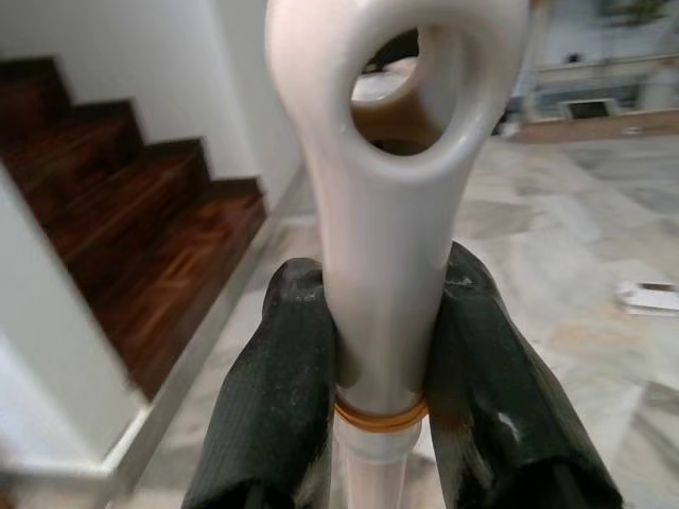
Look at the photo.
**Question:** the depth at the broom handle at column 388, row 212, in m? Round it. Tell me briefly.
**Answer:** Close to 0.06 m.

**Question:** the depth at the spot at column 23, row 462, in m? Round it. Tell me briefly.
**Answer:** Close to 0.89 m.

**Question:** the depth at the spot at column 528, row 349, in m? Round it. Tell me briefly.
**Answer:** Close to 0.07 m.

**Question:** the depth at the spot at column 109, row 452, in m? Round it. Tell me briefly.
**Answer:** Close to 0.88 m.

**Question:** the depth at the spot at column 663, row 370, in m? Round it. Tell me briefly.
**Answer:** Close to 0.96 m.

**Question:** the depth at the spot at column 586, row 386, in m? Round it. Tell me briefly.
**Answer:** Close to 0.95 m.

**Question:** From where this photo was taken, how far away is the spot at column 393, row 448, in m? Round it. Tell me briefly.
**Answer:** Its depth is about 0.10 m.

